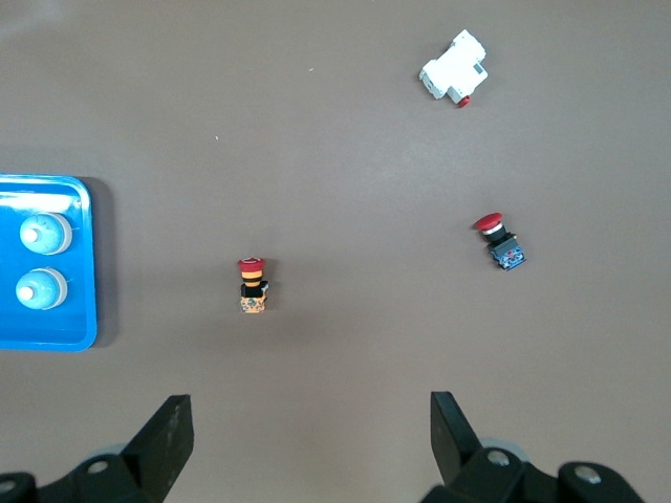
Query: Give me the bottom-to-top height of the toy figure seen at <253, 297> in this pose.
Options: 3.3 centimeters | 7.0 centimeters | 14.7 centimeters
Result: 3.3 centimeters
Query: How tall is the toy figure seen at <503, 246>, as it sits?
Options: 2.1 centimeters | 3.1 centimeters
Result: 3.1 centimeters
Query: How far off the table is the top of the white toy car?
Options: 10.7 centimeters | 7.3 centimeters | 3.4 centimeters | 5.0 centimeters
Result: 3.4 centimeters
